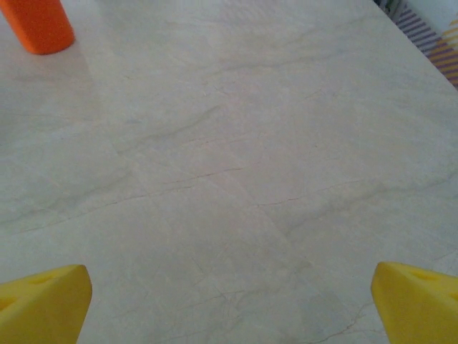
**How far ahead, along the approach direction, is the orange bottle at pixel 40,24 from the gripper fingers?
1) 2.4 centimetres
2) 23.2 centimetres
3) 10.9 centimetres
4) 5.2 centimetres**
2)

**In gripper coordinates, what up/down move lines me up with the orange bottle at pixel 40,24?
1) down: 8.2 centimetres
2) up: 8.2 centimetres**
2)

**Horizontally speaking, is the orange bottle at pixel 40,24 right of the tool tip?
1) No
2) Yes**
1)

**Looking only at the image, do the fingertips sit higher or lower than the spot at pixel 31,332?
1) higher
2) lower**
1)

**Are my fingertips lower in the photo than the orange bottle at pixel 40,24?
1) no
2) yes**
2)

